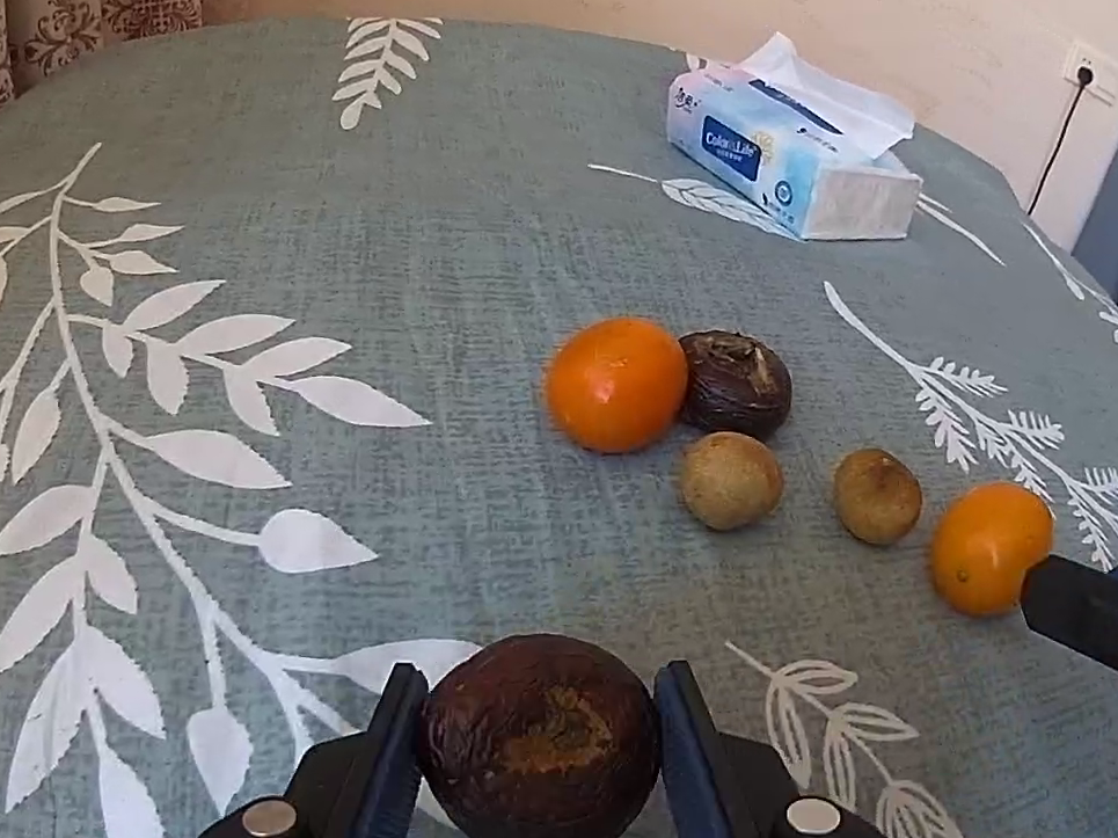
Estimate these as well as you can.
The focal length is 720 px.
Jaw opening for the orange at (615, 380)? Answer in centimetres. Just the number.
4

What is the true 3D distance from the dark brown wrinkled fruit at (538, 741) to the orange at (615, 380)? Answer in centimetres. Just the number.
11

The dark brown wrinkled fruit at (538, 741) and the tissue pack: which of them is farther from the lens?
tissue pack

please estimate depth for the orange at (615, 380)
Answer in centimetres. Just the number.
19

